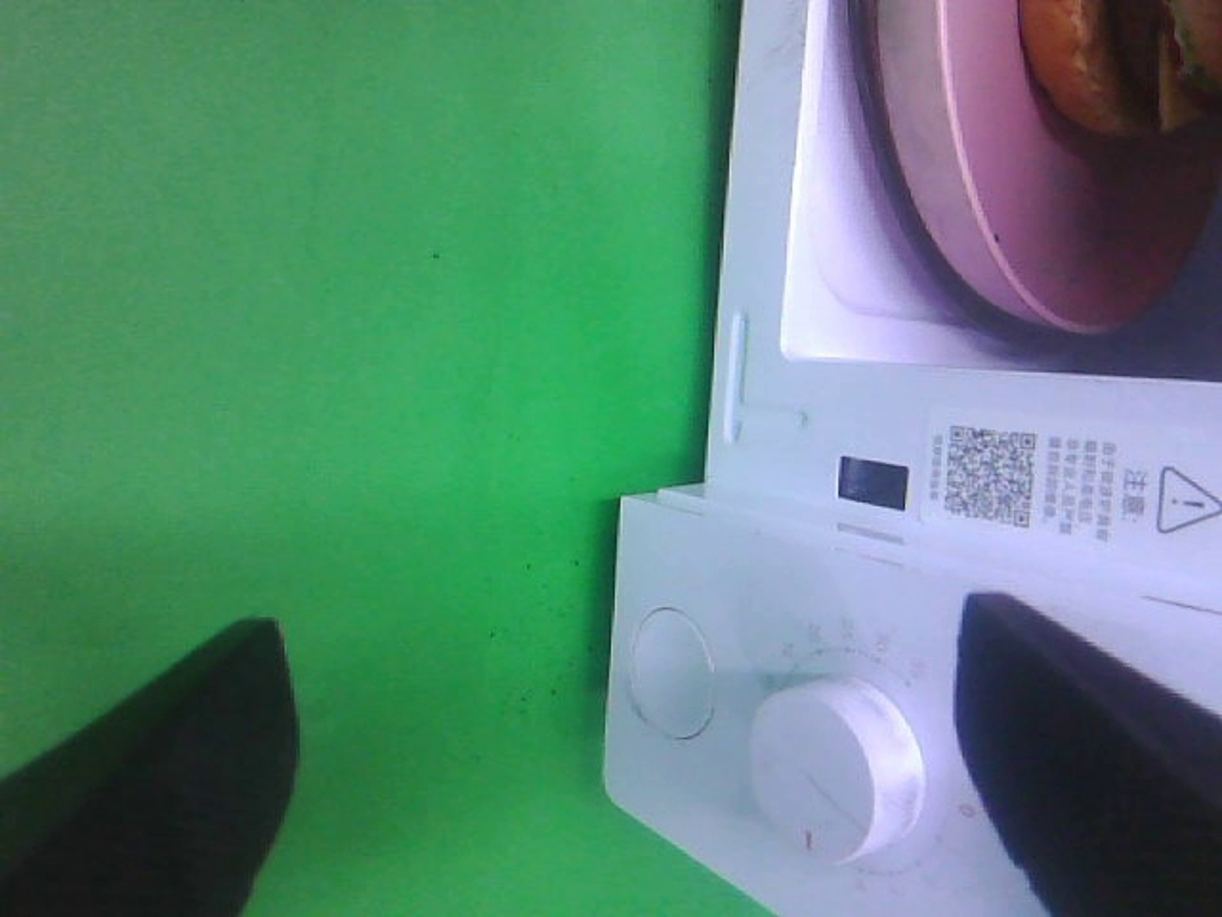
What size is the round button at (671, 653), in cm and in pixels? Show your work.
True size ≈ 3.6 cm
Edge pixels: (671, 608), (671, 738)
Size in pixels = 738 - 608 = 130 px
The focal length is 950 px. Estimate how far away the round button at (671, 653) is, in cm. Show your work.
Depth = focal length · true size / size in pixels = 950 · 3.6 / 130 = 26.3 cm
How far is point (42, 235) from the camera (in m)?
0.202
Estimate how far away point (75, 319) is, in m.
0.207
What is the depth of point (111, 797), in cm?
7.9
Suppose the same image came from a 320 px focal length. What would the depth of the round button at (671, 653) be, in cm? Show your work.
Depth = focal length · true size / size in pixels = 320 · 3.6 / 130 = 8.9 cm
